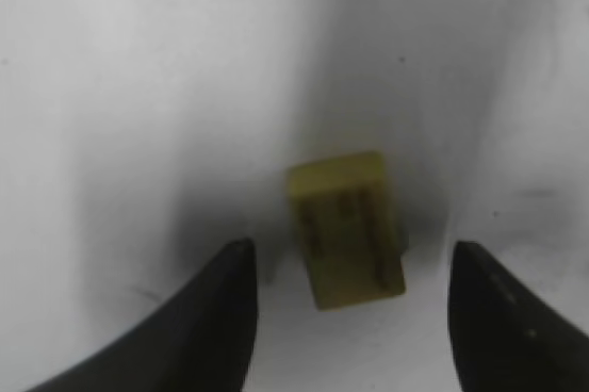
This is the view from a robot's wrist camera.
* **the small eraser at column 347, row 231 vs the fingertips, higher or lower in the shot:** higher
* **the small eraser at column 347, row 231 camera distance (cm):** 11.3
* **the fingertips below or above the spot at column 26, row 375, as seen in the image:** above
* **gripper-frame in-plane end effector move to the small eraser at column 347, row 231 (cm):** left 0.1; up 1.7
